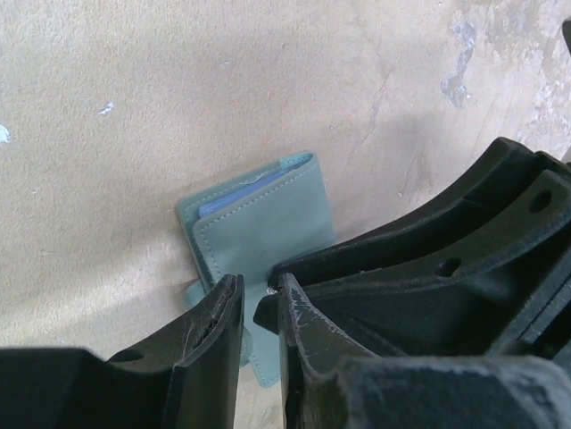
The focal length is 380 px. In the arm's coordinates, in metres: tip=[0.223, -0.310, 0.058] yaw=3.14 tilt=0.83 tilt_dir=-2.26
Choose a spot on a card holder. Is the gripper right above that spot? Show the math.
Card holder: at (254, 221)
Where the gripper would land: (222, 260)
Gap right in the image: about 0.017 m
Gap up in the image: about 0.016 m
Image right, in the arm's axes = (cos(yaw), sin(yaw)) = (cos(3.14), sin(3.14)) = (-1.000, 0.002)
Image up, in the arm's axes = (-sin(yaw), cos(yaw)) = (-0.002, -1.000)
Move = gap right * image right + gap up * image up = 0.017 * (-1.000, 0.002) + 0.016 * (-0.002, -1.000) = (-0.017, -0.016) m
Target = tip + move = (0.223, -0.310) + (-0.017, -0.016) = (0.206, -0.326) m
Distance to move = sqrt((-0.017)^2 + (-0.016)^2) = 0.023 m
Lined up (within 0.02 m)? 0.023 >= 0.02, so no
